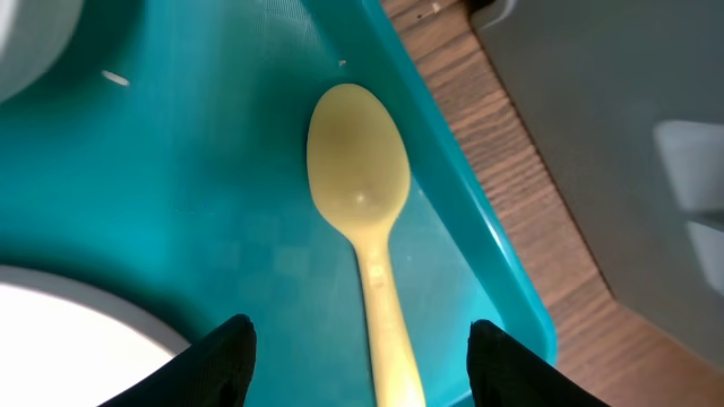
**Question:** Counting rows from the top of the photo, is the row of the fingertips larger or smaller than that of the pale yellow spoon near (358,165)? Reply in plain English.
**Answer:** The row number is larger for the fingertips.

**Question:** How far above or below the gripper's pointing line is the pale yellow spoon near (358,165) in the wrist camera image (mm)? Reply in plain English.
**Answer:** 32 millimetres up in the wrist view.

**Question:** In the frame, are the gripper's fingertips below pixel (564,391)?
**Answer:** No.

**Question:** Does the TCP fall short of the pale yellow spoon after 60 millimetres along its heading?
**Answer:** no

